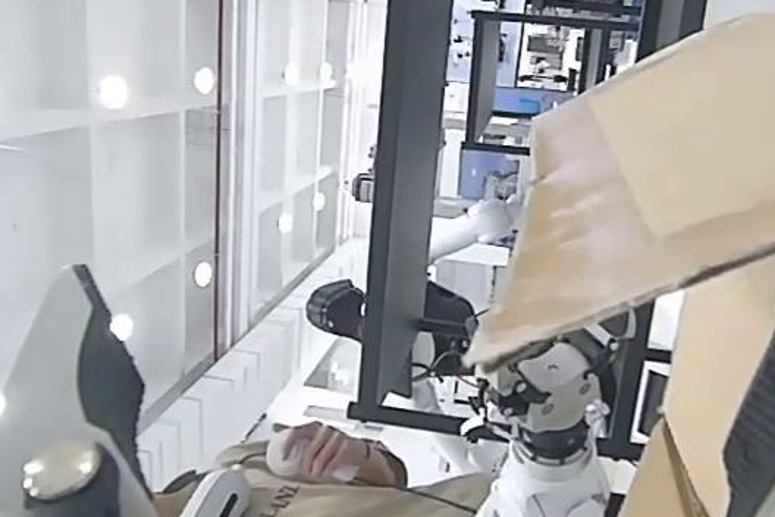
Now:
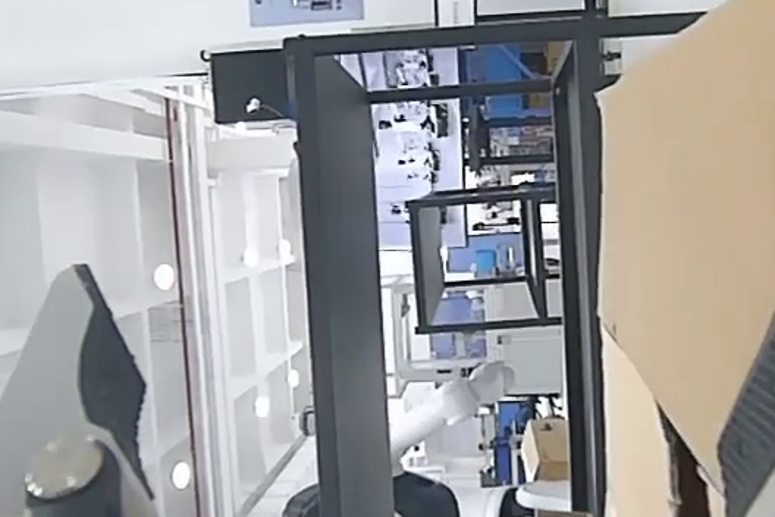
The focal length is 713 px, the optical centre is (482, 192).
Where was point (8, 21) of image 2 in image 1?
out of view
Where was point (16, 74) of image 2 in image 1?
out of view
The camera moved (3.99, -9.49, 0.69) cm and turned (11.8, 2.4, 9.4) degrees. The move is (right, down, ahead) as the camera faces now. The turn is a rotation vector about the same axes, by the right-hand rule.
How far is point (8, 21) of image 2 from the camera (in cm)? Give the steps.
In image 1: out of view, so can't triangulate
Depth ≈ 358.2 cm
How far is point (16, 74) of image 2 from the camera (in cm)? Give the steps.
In image 1: out of view, so can't triangulate
Depth ≈ 360.5 cm
